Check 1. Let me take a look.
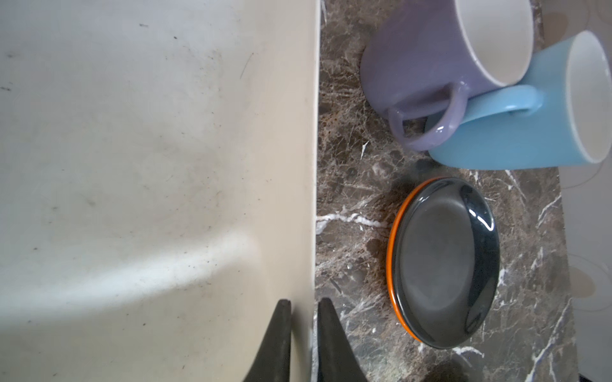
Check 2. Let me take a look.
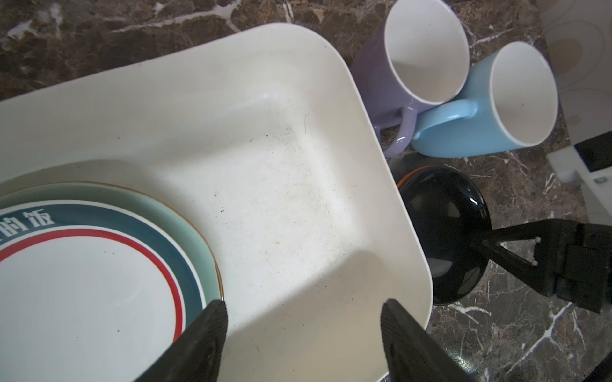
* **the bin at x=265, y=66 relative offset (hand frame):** 31 mm to the left, 95 mm up, 156 mm forward.
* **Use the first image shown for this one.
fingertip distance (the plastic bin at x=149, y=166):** 115 mm.
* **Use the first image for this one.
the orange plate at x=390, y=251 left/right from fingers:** 75 mm to the right.
